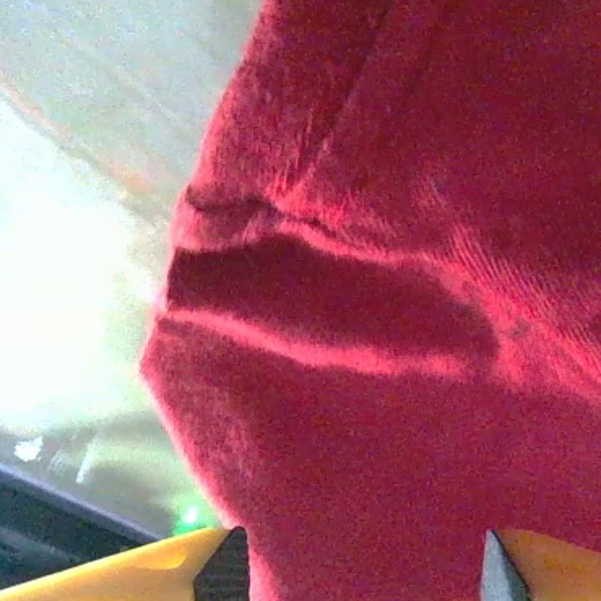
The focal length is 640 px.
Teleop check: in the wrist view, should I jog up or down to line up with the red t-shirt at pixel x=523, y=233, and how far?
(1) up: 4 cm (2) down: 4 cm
1
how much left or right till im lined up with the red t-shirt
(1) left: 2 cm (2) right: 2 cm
2
